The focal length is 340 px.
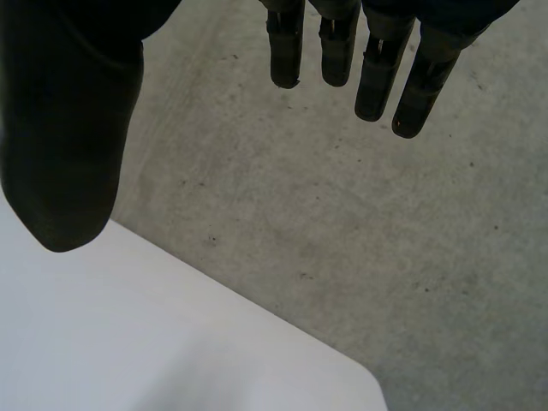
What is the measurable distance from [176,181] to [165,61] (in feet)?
0.800

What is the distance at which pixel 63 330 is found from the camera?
0.402 m

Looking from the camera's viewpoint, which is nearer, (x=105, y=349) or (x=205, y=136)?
(x=105, y=349)

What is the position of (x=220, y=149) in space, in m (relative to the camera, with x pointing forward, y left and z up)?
(0.691, 0.103, 0.109)

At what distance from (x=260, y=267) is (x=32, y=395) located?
0.450 metres

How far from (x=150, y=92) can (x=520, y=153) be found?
731 mm

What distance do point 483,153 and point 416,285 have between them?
0.286 meters

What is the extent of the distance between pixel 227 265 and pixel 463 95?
22.50 inches

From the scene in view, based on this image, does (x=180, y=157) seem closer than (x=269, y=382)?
No

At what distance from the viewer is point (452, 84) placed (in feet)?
2.054

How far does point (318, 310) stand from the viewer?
712mm

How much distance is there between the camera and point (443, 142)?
0.641m

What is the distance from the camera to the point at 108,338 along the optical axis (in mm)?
422

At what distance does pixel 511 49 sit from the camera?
60.6 cm

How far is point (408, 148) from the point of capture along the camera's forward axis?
2.131 ft

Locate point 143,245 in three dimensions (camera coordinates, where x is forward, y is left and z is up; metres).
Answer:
(0.703, 0.266, -0.089)

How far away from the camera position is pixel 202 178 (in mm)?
703

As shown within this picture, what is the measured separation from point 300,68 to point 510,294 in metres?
0.607

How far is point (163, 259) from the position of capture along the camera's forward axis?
0.692m

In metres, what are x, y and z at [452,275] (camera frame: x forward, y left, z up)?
(0.670, -0.363, -0.145)
